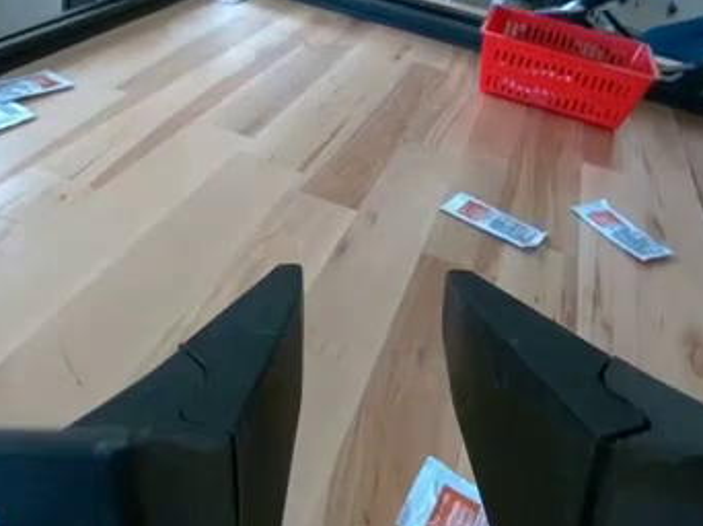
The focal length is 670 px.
> keeping the gripper still, which horizontal direction in the frame should the red-printed packet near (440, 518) go to line up with it?
1) right
2) left
2
> To move away from the red-printed packet, should the gripper go up or down in the image?
1) down
2) up
2
